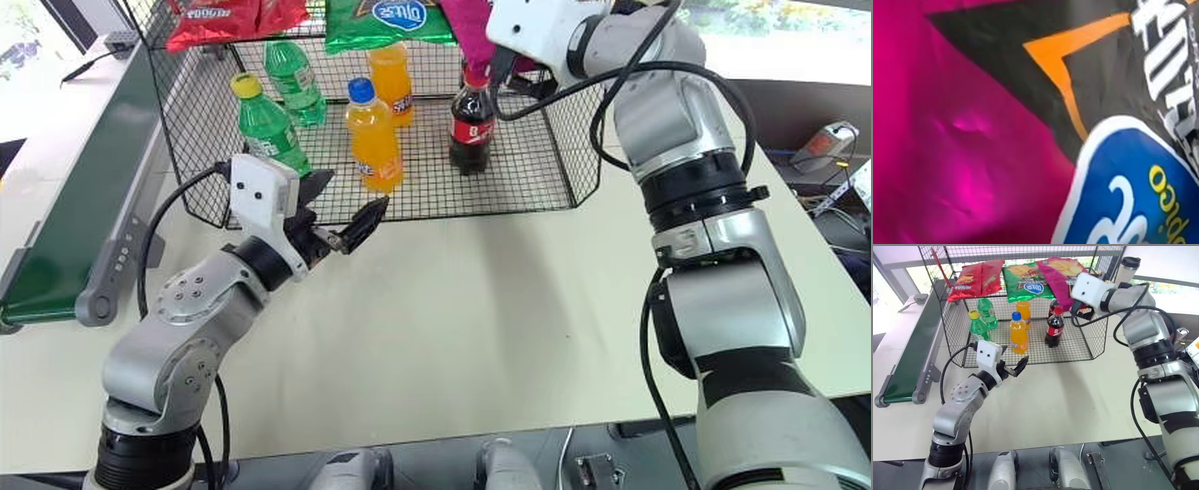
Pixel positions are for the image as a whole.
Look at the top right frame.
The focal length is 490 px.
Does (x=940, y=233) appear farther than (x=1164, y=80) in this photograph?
No

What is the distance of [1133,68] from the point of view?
0.308 feet

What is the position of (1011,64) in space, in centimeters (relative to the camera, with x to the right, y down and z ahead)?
(-0.4, -0.9, 7.2)

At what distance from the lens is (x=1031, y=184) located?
0.073 metres

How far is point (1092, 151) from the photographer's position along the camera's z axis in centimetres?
8.2

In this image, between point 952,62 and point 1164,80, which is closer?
point 952,62

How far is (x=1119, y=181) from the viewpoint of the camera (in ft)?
0.280

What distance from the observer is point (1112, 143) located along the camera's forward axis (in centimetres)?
8.5

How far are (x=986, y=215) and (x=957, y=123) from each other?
1.4 cm

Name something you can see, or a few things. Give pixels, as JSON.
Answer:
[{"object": "bag", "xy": [883, 68]}]

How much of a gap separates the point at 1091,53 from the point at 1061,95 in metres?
0.011

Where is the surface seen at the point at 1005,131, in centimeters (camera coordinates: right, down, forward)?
(-0.4, 0.1, 7.1)

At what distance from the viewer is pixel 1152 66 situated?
99 millimetres

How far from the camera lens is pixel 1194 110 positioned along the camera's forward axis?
110 millimetres

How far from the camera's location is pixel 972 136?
68 mm

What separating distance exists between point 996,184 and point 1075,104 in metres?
0.020

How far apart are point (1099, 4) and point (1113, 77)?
0.042ft
